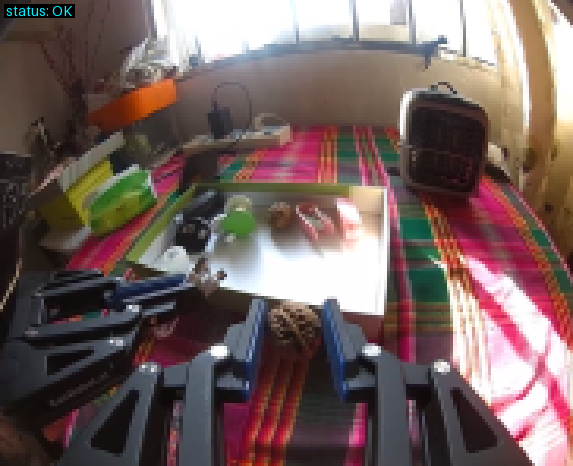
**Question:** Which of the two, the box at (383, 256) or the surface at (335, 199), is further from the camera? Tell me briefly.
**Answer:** The surface at (335, 199) is further.

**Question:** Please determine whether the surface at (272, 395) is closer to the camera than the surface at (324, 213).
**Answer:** Yes.

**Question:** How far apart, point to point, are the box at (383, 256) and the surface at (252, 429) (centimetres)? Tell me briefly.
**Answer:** It comes to 15.8 centimetres.

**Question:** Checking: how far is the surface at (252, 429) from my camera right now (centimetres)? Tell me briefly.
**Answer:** I'd estimate 11.3 centimetres.

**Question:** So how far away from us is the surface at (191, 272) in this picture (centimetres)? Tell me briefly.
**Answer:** The surface at (191, 272) sits about 13.9 centimetres away.

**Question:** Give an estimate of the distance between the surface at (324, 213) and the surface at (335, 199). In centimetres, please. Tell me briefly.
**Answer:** Approximately 2.0 centimetres.

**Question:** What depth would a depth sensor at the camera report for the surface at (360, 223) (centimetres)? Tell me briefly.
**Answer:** 21.5 centimetres from the camera.

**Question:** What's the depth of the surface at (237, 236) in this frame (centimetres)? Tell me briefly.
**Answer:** It's 25.3 centimetres away.

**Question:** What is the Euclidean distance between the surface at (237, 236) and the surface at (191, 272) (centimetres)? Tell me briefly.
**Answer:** That's roughly 11.5 centimetres.

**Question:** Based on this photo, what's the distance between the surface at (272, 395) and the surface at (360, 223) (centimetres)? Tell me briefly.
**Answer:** That's roughly 16.5 centimetres.

